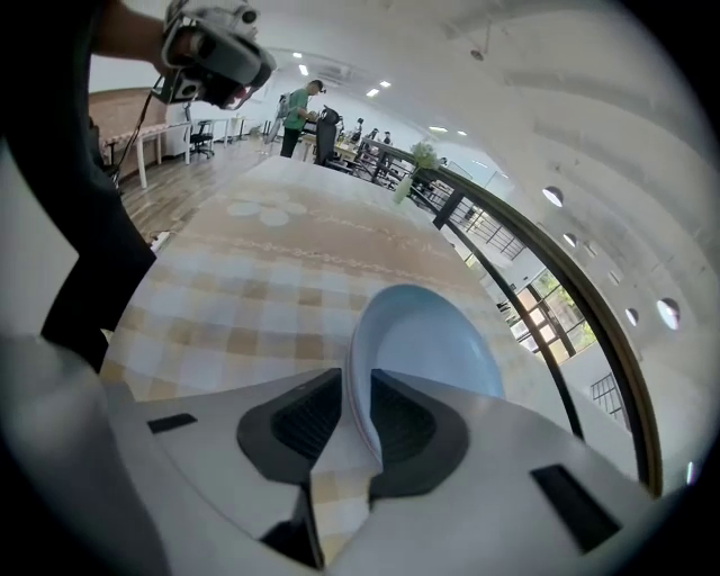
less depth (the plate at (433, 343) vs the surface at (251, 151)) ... the plate at (433, 343)
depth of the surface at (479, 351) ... 214 millimeters
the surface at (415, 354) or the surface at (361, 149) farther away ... the surface at (361, 149)
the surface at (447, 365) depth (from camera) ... 207 millimeters
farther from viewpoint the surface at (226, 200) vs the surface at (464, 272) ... the surface at (464, 272)
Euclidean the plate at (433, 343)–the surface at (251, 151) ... 5215 millimeters
